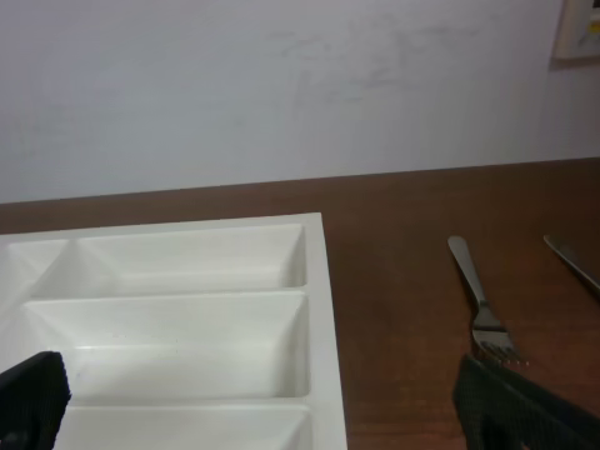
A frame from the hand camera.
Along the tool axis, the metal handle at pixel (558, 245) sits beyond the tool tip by 285 millimetres.
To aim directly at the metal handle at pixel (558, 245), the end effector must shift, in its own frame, down.
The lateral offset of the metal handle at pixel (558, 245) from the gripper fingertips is 298 millimetres right.
